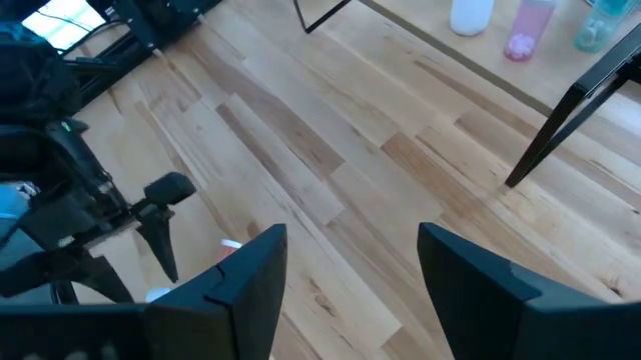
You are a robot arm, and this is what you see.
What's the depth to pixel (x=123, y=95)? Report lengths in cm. 59
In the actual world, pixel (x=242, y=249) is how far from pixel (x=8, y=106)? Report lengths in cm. 27
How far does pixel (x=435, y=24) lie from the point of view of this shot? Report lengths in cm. 31
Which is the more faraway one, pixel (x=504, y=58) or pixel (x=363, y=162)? pixel (x=363, y=162)
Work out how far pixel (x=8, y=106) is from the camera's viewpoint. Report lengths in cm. 24
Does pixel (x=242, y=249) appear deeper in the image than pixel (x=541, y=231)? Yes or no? no
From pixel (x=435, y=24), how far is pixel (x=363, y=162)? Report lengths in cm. 19
